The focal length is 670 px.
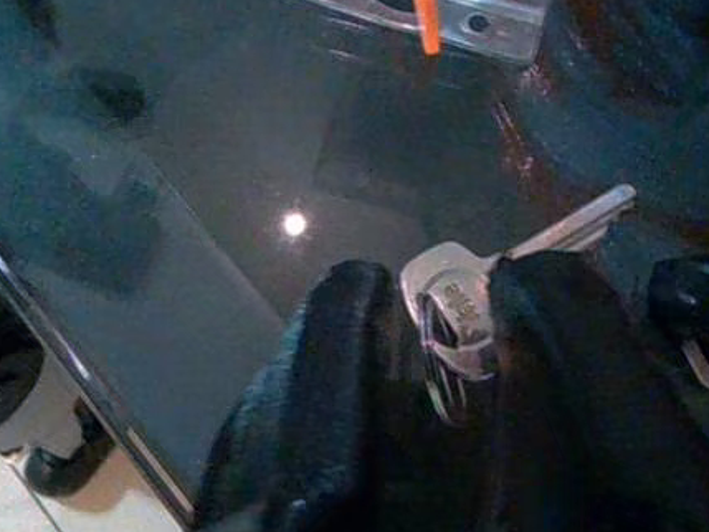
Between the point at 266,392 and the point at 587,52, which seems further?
the point at 587,52

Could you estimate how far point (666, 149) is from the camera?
13.7 cm

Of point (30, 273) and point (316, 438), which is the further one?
point (30, 273)

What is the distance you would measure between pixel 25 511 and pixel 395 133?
75.4 centimetres

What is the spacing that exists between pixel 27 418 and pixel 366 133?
38.7 cm

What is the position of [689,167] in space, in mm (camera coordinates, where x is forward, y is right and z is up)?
(135, 70, 21)

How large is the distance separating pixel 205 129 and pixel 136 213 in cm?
2.3

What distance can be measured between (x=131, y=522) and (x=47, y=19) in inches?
27.23

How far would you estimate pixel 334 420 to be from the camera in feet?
0.22

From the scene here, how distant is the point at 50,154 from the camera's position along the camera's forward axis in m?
0.15

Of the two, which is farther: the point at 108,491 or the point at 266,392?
the point at 108,491

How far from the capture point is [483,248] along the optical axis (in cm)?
13.4

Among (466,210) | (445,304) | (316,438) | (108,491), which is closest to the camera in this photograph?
(316,438)

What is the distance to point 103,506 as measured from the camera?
74.2 centimetres

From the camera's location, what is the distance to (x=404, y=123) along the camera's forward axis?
0.14m

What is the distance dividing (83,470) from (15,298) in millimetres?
647

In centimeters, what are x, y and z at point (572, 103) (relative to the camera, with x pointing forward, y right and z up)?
(14.1, 4.7, 3.5)

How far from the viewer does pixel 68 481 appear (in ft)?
2.32

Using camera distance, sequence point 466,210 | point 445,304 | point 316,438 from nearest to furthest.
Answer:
point 316,438, point 445,304, point 466,210

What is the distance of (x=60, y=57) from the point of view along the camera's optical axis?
0.503ft

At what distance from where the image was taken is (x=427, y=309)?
113mm

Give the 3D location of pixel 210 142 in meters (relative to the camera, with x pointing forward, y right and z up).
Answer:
(0.145, -0.031, 0.027)

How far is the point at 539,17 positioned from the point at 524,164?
33mm
